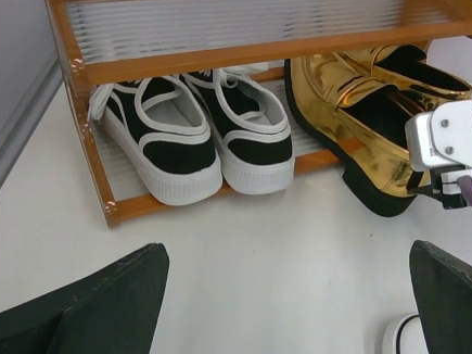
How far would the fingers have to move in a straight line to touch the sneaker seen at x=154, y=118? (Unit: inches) 12.2 inches.
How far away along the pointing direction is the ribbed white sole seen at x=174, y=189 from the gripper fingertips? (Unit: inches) 7.5 inches.
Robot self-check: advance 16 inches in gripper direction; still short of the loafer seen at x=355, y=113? Nope.
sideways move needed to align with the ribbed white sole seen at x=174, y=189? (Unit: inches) Left: 4.4 inches.
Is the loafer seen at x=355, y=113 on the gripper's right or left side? Right.
